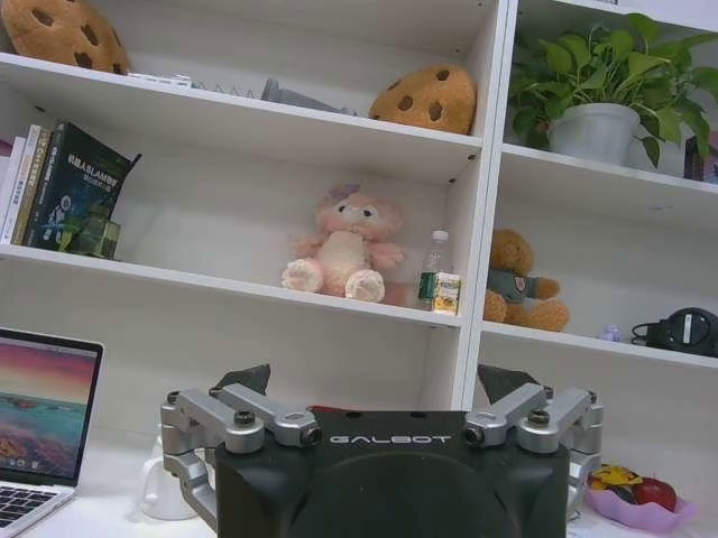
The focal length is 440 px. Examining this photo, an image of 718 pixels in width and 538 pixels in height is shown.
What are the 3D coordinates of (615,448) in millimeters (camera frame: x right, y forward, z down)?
(604, 1000, 411)

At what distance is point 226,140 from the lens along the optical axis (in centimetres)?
96.8

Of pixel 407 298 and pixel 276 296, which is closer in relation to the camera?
pixel 276 296

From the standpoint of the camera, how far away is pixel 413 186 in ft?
3.429

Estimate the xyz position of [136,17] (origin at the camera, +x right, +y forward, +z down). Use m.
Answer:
(-0.522, 1.039, -0.611)

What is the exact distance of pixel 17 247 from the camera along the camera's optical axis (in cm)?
74.7

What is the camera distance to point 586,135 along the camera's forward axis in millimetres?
869

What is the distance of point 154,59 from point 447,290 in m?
0.874

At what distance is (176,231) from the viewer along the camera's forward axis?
0.999 m

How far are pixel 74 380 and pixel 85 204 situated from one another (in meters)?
0.456

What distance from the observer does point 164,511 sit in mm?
571

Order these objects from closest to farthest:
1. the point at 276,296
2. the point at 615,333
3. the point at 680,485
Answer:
the point at 276,296, the point at 615,333, the point at 680,485

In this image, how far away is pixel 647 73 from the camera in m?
0.810

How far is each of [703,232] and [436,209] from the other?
668 mm

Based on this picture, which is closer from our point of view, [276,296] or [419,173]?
[276,296]

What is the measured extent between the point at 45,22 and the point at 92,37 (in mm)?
87

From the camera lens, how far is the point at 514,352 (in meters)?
1.013

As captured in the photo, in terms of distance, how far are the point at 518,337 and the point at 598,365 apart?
0.364m

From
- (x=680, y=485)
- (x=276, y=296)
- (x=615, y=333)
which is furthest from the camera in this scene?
(x=680, y=485)

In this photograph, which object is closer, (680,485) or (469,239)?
(469,239)

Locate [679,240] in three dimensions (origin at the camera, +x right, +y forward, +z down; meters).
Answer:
(0.807, 1.075, -0.077)

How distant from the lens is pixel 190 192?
101.2 cm

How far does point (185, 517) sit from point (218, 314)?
465 millimetres
